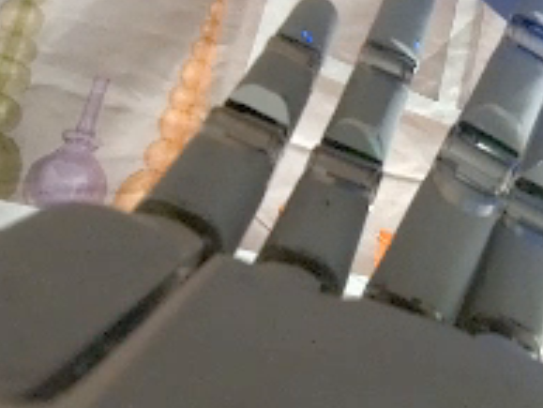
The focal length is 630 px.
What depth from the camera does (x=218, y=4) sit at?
0.50 meters

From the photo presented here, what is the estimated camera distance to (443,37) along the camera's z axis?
56.6 cm

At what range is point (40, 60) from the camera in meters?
0.47

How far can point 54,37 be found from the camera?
46.8 centimetres

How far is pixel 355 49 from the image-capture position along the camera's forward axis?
539mm
